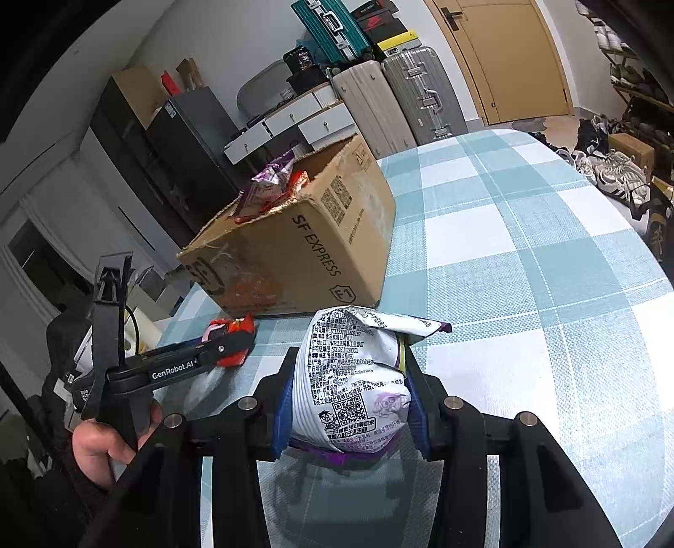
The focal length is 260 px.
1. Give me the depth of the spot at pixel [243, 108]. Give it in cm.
Roughly 179 centimeters from the viewpoint.
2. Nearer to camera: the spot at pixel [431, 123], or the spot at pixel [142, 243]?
Pretty sure it's the spot at pixel [431, 123].
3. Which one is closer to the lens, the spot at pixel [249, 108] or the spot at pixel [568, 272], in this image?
The spot at pixel [568, 272] is in front.
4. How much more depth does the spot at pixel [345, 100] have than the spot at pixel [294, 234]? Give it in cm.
Just about 119 centimeters.
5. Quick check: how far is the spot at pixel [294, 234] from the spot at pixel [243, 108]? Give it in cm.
Around 249 centimeters, point to point.
